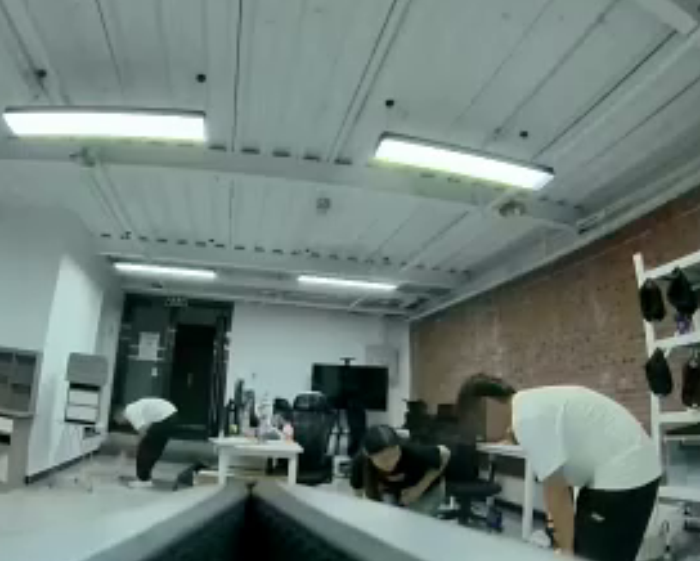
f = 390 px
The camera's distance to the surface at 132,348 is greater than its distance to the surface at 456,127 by 2.02 metres.
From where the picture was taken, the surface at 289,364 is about 5.26 metres away.
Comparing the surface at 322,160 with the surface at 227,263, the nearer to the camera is the surface at 322,160.
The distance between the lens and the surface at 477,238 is 4.42 metres.
